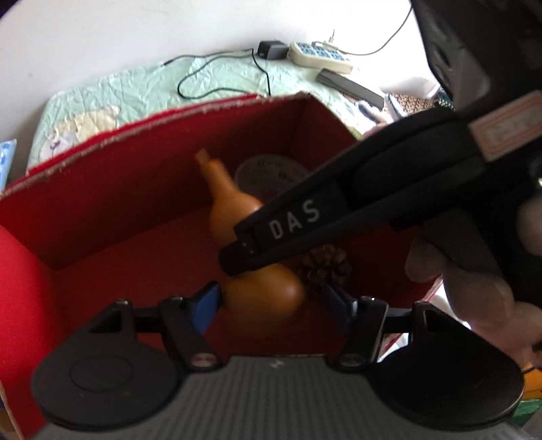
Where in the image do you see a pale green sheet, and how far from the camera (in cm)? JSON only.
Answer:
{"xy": [136, 88], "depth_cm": 35.1}

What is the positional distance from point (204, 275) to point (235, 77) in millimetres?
383

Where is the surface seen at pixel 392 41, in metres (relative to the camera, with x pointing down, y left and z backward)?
(-0.636, -0.392, -0.633)

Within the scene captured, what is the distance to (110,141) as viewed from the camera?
0.427ft

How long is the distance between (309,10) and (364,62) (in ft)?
1.005

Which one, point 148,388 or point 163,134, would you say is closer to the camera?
point 148,388

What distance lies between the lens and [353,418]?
0.039 meters

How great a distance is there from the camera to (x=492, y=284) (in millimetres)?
68

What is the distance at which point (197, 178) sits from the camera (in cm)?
21.7

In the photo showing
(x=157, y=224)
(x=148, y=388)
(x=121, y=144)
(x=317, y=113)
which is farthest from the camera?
(x=157, y=224)

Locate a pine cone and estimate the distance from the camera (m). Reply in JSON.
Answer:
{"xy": [325, 267], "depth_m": 0.220}

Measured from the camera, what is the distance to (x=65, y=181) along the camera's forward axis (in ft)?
0.408

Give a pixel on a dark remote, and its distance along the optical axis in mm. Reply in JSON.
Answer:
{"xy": [349, 86], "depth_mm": 488}

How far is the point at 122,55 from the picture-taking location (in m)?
0.345

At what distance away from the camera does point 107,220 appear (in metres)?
0.183

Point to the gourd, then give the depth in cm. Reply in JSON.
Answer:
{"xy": [264, 294], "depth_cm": 12.2}

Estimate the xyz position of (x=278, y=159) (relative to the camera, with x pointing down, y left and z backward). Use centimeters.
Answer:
(-6.7, 0.1, -25.0)

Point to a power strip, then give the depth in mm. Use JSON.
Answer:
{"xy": [318, 56], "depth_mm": 494}

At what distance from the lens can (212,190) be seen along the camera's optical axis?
0.160 metres

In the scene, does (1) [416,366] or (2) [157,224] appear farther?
(2) [157,224]

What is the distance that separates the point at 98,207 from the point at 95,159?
0.162 feet

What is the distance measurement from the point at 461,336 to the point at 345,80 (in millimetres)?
586
